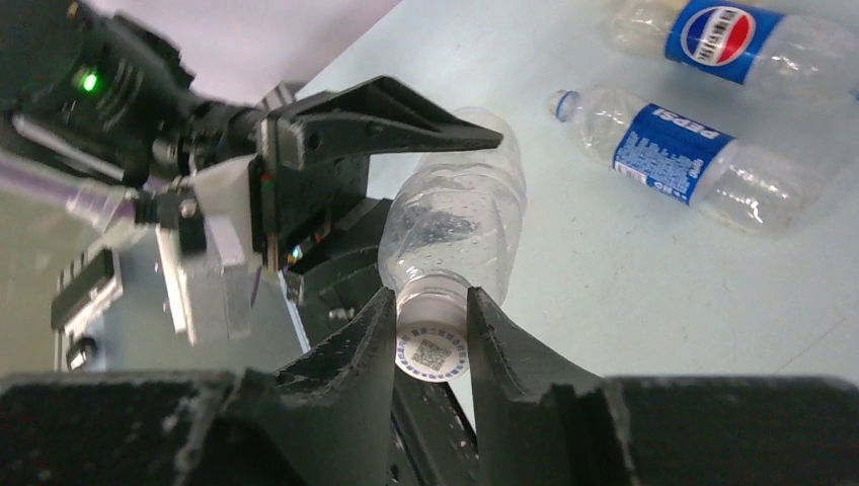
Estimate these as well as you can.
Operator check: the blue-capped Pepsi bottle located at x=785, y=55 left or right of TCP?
right

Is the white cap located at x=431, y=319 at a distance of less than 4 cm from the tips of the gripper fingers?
Yep

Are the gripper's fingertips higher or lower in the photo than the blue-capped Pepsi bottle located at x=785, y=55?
Lower

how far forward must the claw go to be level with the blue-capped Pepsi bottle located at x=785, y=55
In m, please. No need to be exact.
0.26

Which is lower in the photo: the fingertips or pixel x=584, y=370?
Pixel x=584, y=370

